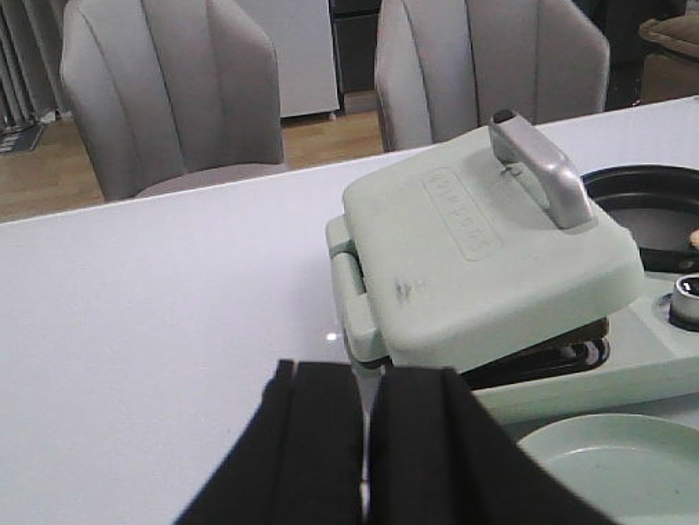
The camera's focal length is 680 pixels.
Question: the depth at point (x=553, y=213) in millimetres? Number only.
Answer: 429

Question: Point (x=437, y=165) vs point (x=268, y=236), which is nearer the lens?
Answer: point (x=437, y=165)

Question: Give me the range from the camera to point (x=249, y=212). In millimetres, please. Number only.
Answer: 813

